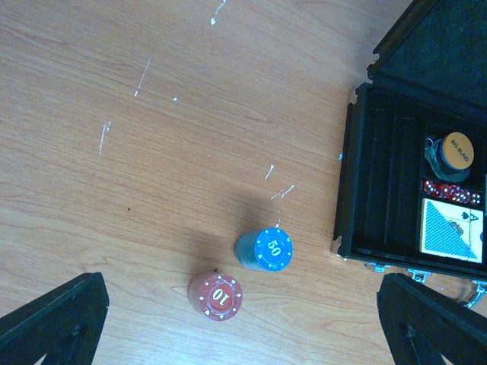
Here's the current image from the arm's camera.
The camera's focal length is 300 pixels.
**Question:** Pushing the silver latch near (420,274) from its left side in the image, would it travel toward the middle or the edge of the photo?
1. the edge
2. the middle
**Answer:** 1. the edge

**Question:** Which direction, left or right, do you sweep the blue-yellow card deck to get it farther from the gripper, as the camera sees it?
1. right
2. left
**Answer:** 1. right

